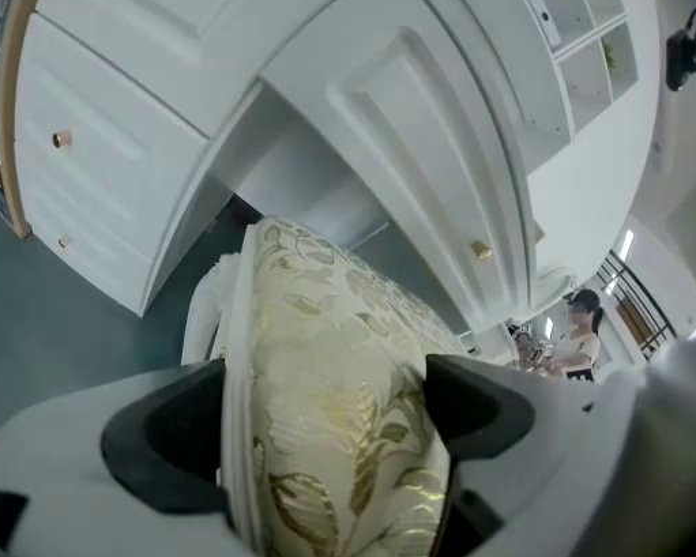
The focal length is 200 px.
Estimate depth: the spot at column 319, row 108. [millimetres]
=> 137
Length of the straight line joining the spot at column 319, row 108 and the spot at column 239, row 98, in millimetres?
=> 73
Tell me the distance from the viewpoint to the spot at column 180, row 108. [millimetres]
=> 114
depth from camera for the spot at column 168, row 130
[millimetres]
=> 125
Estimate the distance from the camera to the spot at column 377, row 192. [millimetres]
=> 200
